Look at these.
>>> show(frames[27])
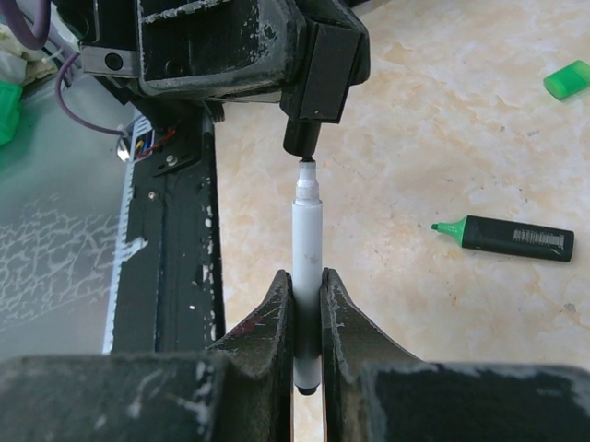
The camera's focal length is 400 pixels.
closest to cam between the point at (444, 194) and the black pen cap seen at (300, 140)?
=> The black pen cap seen at (300, 140).
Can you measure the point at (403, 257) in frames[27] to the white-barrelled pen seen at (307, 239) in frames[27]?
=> 225 mm.
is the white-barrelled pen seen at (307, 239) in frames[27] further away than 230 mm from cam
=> No.
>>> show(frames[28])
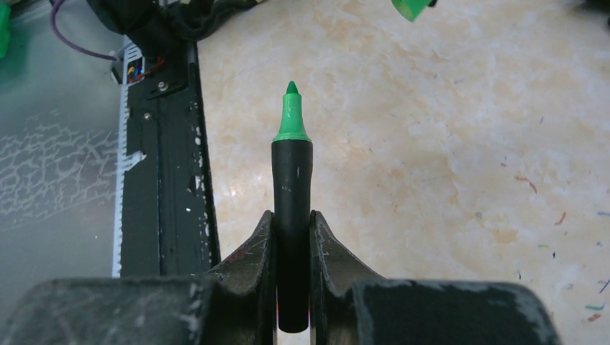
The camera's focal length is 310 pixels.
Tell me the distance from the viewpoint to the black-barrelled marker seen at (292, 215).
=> 117 mm.
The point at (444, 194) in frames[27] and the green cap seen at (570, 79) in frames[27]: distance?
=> 146 mm.
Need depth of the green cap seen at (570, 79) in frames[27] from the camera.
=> 324 mm.
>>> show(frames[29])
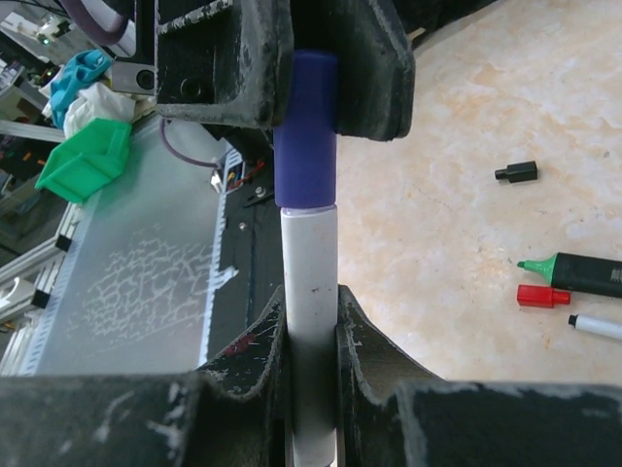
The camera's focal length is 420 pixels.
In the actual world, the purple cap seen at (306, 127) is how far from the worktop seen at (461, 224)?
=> 319 mm.
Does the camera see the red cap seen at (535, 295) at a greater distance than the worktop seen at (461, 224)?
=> No.
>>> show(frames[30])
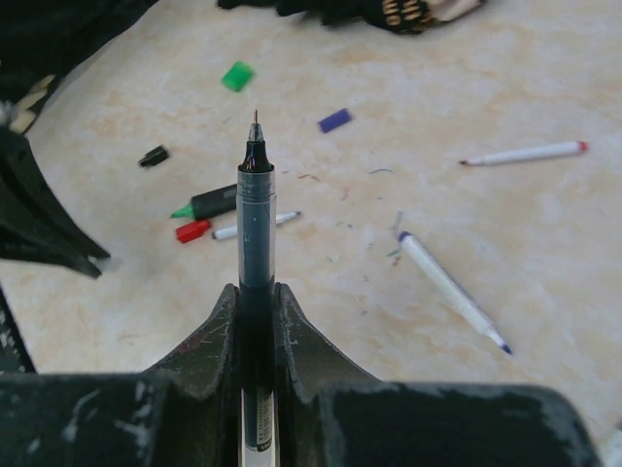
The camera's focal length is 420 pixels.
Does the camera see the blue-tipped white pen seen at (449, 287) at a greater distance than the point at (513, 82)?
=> No.
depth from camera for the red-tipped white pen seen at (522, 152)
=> 346 mm.
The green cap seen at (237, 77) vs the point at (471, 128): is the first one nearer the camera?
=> No.
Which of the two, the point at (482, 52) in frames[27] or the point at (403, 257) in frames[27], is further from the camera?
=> The point at (482, 52) in frames[27].
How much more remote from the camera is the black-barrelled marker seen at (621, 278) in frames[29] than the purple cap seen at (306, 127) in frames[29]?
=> 182 mm.
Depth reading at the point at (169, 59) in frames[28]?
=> 483 mm.
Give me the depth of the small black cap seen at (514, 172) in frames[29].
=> 354 mm.
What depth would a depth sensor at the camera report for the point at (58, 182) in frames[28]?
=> 447 mm.
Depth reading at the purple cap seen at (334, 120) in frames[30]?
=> 409 mm.
